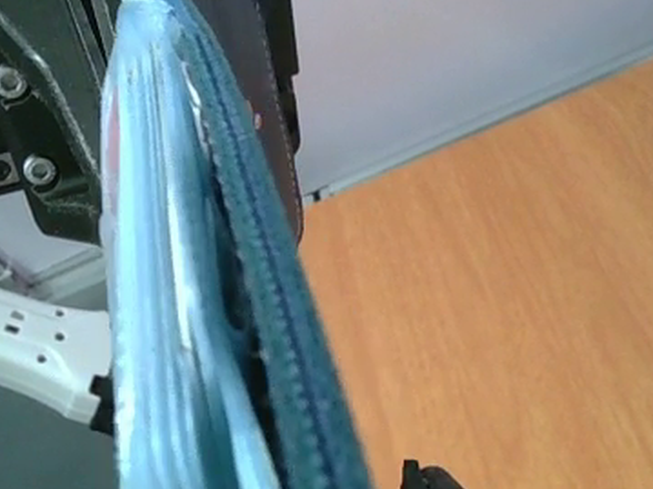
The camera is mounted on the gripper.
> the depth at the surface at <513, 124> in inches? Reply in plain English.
I'd say 26.4 inches.
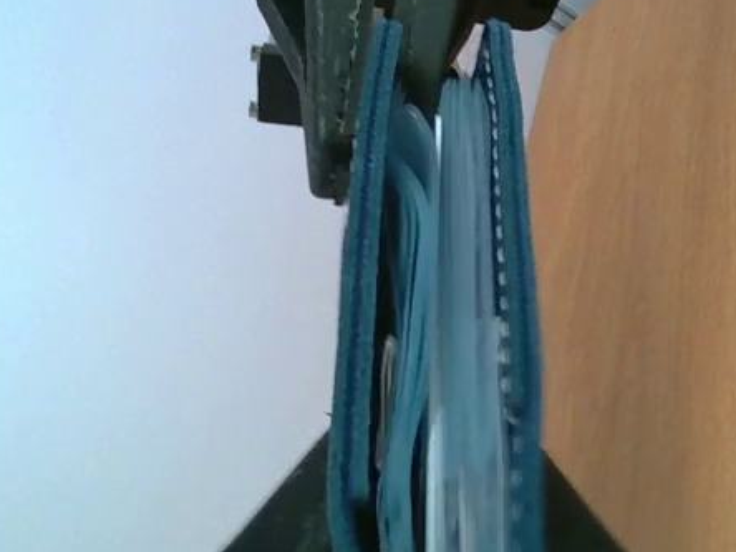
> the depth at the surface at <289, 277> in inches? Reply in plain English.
I'd say 23.1 inches.
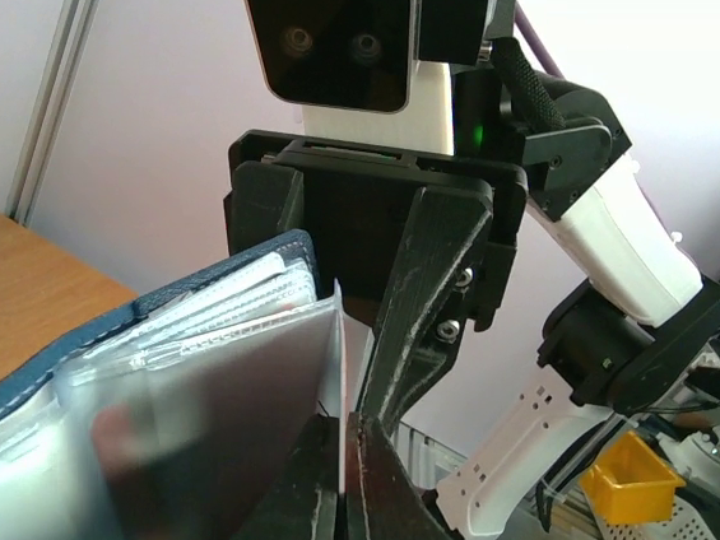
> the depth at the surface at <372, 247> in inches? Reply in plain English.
I'd say 6.4 inches.
